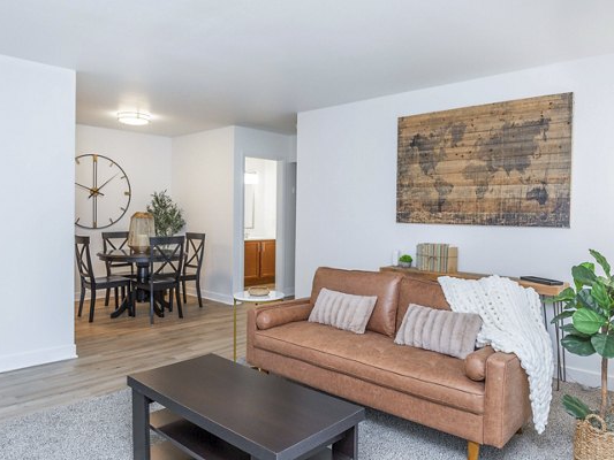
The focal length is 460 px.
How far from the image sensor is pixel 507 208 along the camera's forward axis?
3822 millimetres

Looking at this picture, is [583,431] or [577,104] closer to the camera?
[583,431]

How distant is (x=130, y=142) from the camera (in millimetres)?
6923

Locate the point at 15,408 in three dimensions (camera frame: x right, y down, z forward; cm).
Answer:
(-186, 114, 295)

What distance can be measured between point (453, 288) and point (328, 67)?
2069mm

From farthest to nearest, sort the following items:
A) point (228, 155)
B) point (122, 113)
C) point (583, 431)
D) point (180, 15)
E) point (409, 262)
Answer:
point (228, 155) > point (122, 113) > point (409, 262) > point (180, 15) > point (583, 431)

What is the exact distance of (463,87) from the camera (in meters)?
4.11

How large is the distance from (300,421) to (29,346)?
9.64 feet

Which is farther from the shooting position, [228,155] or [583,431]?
[228,155]

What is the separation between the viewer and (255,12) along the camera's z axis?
2.77 m

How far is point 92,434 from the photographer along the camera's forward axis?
2.60 metres

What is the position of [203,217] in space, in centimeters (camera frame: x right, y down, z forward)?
(-155, -18, 688)

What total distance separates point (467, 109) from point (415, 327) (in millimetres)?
2214

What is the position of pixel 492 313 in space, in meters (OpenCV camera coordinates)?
(1.08, 0.49, 2.66)

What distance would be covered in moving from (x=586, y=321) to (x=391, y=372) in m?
0.98

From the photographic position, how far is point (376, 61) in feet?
11.9

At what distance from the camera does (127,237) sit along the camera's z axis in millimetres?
6649

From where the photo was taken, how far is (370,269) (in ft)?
15.7

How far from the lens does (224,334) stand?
189 inches

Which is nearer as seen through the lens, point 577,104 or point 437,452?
point 437,452

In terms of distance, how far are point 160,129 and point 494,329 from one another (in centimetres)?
556

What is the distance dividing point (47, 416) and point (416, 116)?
380 cm

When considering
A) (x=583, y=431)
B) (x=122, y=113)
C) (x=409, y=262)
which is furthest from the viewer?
(x=122, y=113)
